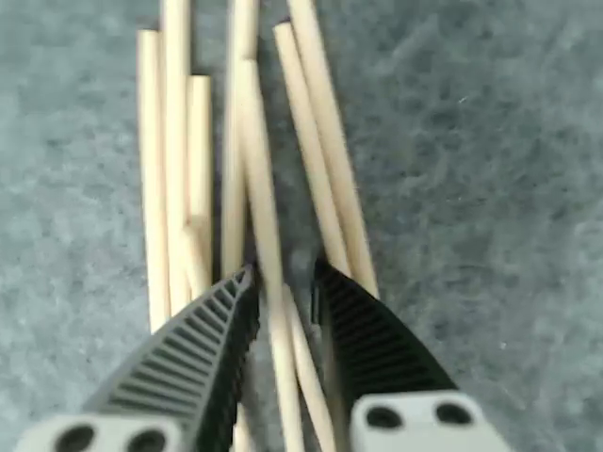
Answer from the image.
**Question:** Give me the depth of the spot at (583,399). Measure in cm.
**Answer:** 13.1

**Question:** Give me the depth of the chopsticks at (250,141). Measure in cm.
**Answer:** 10.9

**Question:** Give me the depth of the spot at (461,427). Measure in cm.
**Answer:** 7.1

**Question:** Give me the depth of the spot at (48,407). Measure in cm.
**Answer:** 13.2

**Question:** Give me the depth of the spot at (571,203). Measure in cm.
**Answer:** 11.5

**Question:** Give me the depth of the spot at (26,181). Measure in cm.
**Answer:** 11.4

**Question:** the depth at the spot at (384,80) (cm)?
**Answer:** 10.7

